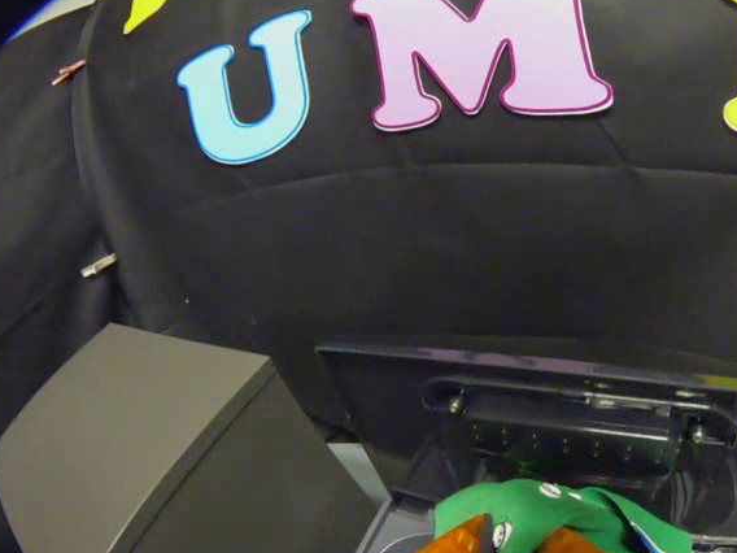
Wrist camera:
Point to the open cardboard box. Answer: can't see any open cardboard box
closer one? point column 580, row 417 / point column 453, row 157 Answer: point column 580, row 417
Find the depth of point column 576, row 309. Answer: 636 millimeters
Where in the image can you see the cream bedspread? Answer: not in frame
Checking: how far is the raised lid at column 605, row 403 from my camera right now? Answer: 208 millimeters
